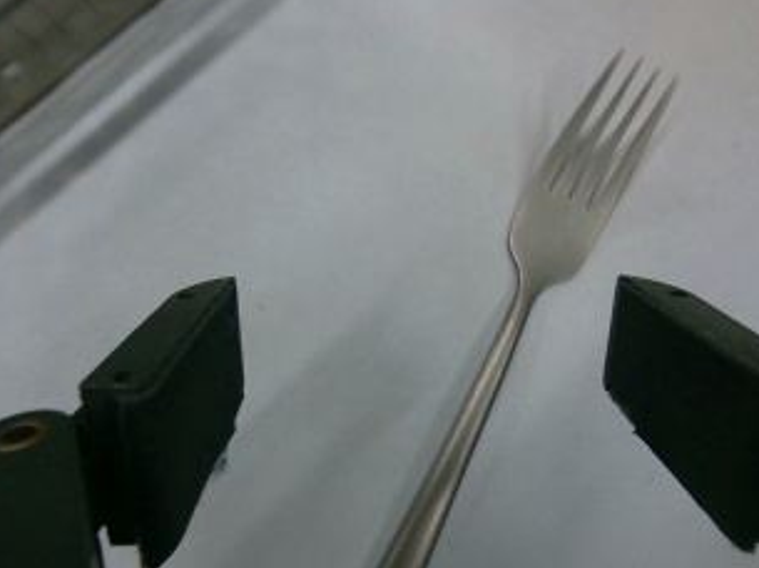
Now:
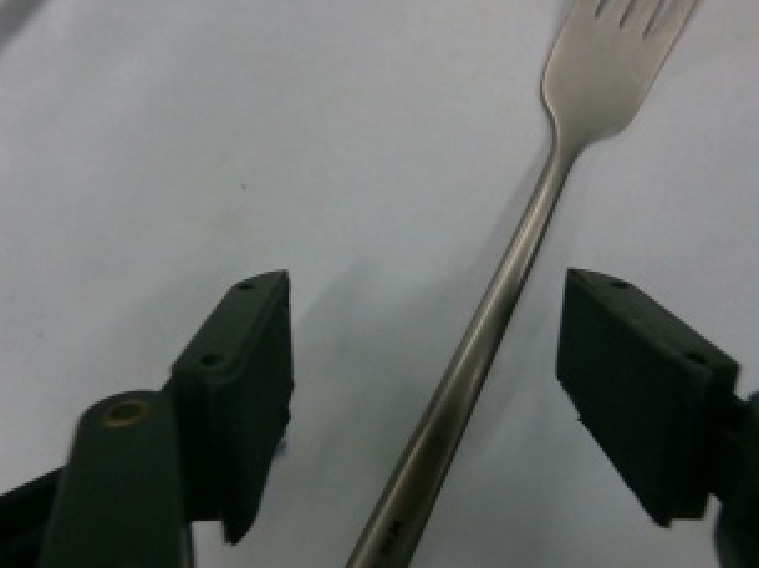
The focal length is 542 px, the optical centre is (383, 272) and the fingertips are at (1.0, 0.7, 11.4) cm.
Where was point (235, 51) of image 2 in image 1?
[261, 195]
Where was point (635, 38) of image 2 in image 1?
[581, 207]
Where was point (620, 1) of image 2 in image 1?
[569, 179]
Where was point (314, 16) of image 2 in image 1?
[327, 173]
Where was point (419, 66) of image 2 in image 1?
[410, 218]
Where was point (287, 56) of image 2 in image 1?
[303, 202]
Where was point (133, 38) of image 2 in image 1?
[179, 180]
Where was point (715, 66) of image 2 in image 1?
[643, 232]
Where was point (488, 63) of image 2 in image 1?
[466, 219]
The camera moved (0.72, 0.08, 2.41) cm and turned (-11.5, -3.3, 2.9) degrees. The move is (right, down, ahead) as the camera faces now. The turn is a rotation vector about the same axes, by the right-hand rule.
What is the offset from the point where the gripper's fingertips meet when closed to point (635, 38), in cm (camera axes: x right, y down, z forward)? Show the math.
In image 1: (581, 207)
Lens distortion: small
Without the rotation = (581, 207) rotated by (11.5, 3.3, -2.9) degrees = (621, 78)
Shift in y = 78 − 38 = 40 px
Pixels from centre = 78 − 272 = -194 px
Depth = (focal length × move down − pixels from centre × move ahead) / shift = (542 × 0.08 − (-194) × 2.41) / 40 = (43.36 − (-467.54)) / 40 = 510.9 / 40 = 12.8 cm
Right of the camera = (x − centre x) × depth / focal length = (635 − 383) × 12.8 / 542 = 6.0 cm
Down from the camera = (y − centre y) × depth / focal length = (38 − 272) × 12.8 / 542 = -5.5 cm
Offset = (right, down, depth) − fingertips = (6.0, -5.5, 12.8) − (1.0, 0.7, 11.4) = (5.0, -6.2, 1.4) cm
Between the fingers? no
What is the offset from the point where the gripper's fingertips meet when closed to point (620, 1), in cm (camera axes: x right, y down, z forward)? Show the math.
In image 1: (569, 179)
Lens distortion: small
Without the rotation = (569, 179) rotated by (11.5, 3.3, -2.9) degrees = (609, 47)
Shift in y = 47 − 1 = 46 px
Pixels from centre = 47 − 272 = -225 px
Depth = (focal length × move down − pixels from centre × move ahead) / shift = (542 × 0.08 − (-225) × 2.41) / 46 = (43.36 − (-542.25)) / 46 = 585.61 / 46 = 12.7 cm
Right of the camera = (x − centre x) × depth / focal length = (620 − 383) × 12.7 / 542 = 5.6 cm
Down from the camera = (y − centre y) × depth / focal length = (1 − 272) × 12.7 / 542 = -6.3 cm
Offset = (right, down, depth) − fingertips = (5.6, -6.3, 12.7) − (1.0, 0.7, 11.4) = (4.6, -7.0, 1.3) cm
Between the fingers? no
